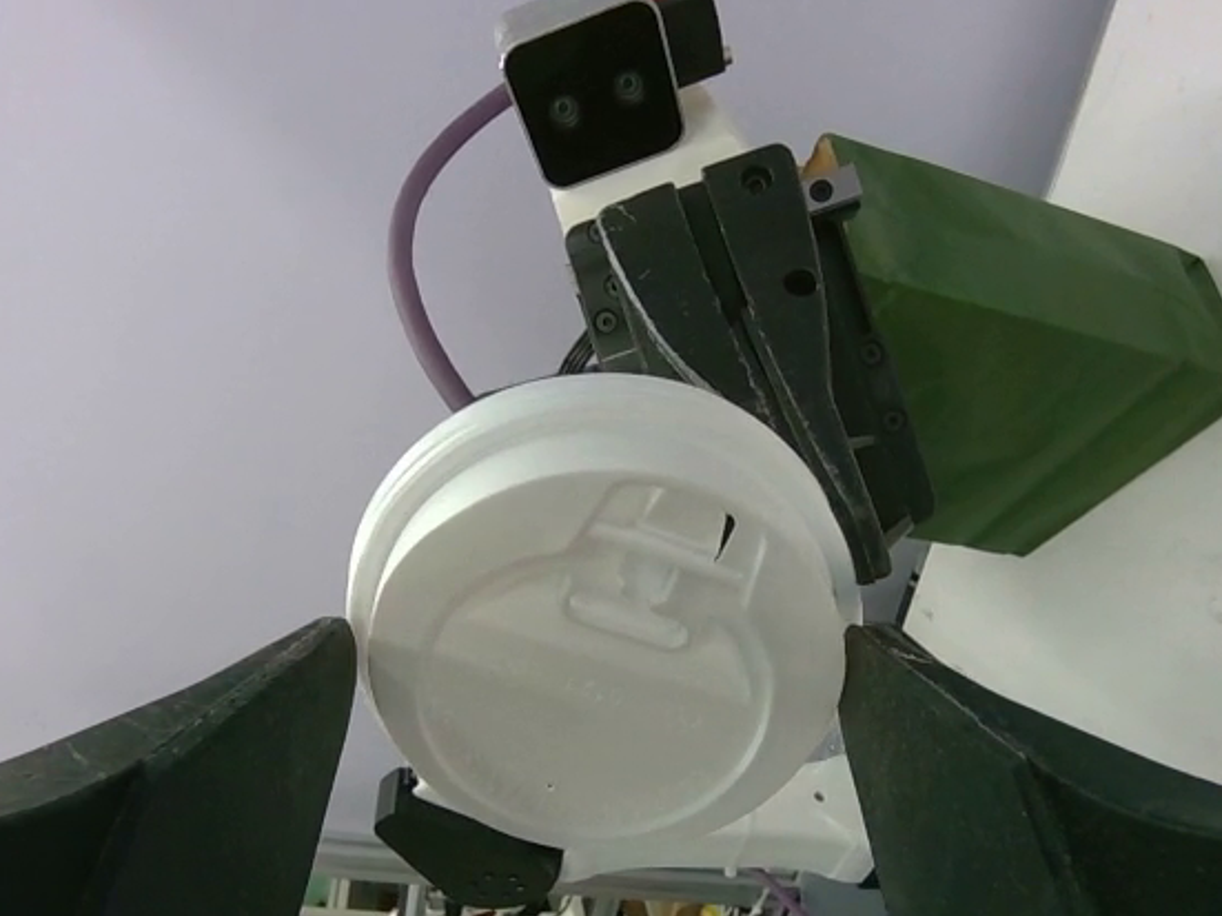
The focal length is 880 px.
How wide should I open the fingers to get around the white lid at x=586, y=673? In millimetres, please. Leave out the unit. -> 82
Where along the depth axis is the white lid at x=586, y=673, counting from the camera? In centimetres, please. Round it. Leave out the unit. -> 14
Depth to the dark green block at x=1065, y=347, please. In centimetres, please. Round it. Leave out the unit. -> 47
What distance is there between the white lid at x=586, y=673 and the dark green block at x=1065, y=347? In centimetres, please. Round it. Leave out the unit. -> 43
